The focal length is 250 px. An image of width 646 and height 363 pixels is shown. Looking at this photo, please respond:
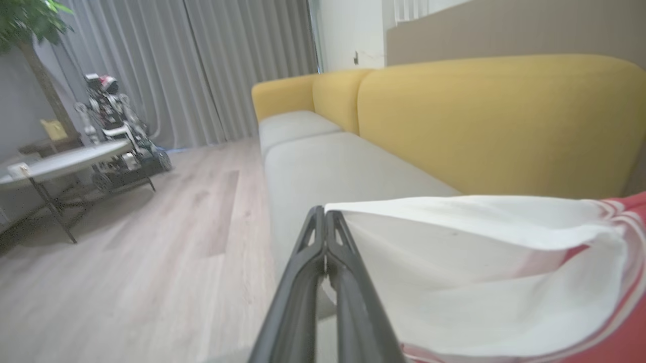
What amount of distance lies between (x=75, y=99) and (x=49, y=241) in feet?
7.365

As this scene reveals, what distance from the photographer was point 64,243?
145.9 centimetres

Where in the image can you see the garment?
(479,262)

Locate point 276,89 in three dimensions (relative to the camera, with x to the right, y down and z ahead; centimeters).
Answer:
(-47.0, -103.5, 249.2)

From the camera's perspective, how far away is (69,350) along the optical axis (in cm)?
79.6

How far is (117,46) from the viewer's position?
9.001 ft

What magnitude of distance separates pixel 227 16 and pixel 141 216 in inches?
102.12

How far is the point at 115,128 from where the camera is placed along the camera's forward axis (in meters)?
2.133

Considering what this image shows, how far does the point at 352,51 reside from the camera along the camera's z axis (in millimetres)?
2118

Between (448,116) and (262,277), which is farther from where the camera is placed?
(262,277)

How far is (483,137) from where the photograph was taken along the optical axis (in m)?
0.638

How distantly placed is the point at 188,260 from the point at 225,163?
59.46 inches

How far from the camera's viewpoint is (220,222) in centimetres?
143.8

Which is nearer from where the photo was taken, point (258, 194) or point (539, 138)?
point (539, 138)

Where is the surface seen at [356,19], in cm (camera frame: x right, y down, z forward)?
(25.6, -133.6, 187.8)

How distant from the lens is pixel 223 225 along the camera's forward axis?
4.592 feet

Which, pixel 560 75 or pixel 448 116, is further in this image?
pixel 448 116

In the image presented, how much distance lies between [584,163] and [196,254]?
1.410 meters
